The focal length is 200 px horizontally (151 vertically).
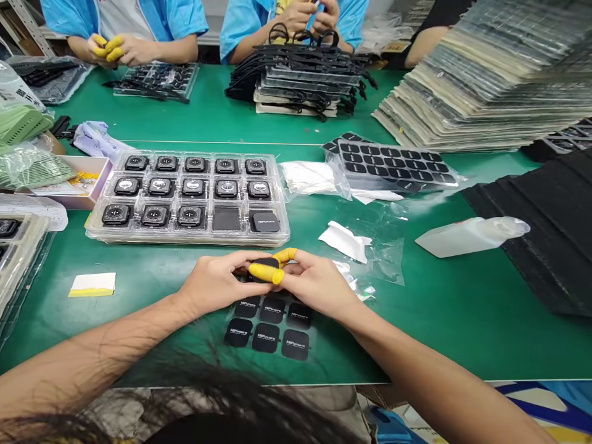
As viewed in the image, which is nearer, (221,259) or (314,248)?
(221,259)

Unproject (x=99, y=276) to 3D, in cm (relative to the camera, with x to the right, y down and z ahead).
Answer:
(-28.4, 11.2, 21.0)

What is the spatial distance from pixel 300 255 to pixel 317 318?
136 millimetres

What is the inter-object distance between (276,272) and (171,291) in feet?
0.53

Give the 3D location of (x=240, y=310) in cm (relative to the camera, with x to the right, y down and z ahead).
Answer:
(-7.1, 16.0, 25.9)

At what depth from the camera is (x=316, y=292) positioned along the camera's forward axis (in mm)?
256

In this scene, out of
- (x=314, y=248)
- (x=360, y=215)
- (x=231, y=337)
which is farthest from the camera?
(x=360, y=215)

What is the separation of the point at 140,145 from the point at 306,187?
0.40m

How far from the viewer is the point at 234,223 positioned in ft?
0.97

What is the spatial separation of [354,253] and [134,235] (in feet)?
1.20

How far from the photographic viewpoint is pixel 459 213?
1.899ft

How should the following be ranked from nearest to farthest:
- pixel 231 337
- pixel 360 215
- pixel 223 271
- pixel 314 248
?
pixel 223 271
pixel 231 337
pixel 314 248
pixel 360 215

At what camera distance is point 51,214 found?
207 mm

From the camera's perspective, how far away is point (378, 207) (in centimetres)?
50.9

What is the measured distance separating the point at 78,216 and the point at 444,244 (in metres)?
0.64

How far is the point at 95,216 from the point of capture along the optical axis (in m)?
0.20

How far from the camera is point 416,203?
0.56 meters

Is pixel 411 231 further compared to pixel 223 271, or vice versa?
pixel 411 231

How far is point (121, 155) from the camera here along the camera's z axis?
0.910ft

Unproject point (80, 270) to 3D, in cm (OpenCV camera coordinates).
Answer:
(-31.5, 10.1, 20.1)

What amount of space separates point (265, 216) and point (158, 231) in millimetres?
168

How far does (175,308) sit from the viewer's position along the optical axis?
0.20 meters

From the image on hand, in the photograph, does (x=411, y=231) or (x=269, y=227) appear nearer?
(x=269, y=227)
